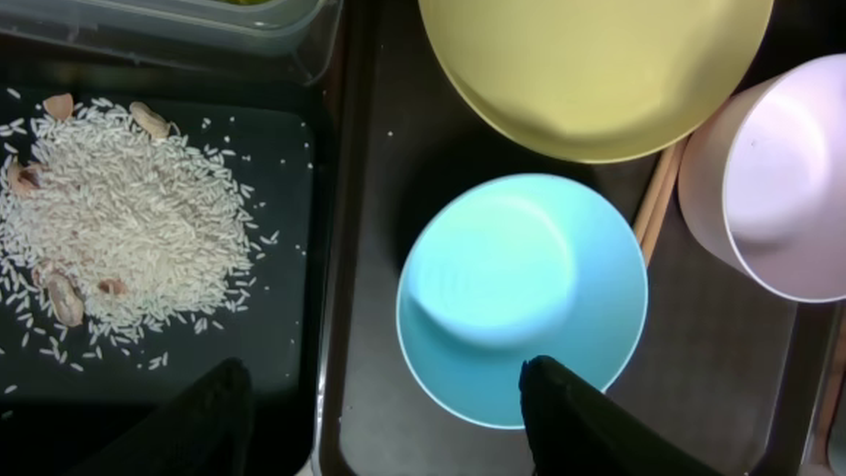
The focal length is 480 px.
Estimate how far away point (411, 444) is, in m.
0.266
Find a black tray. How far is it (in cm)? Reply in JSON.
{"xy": [77, 408], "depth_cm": 24.1}
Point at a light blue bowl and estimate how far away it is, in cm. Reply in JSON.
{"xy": [523, 286], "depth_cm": 26.0}
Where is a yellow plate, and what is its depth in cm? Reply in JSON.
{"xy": [594, 45], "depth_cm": 24.9}
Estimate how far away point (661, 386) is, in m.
0.281
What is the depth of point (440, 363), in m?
0.243
